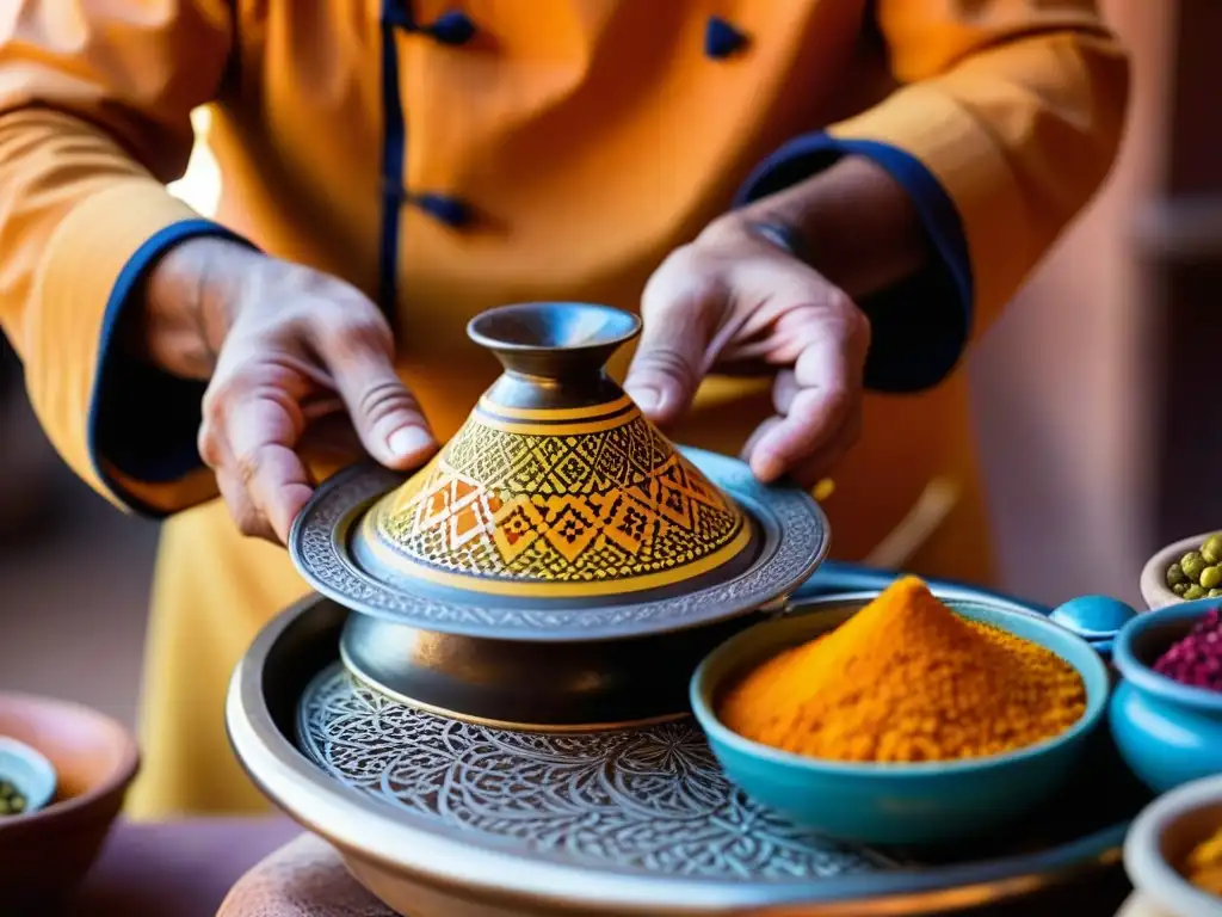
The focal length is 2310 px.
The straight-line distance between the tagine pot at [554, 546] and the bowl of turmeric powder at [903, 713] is 196 millimetres.
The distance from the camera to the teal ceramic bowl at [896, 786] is 887 millimetres.
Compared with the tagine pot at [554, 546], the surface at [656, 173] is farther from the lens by 397 millimetres.
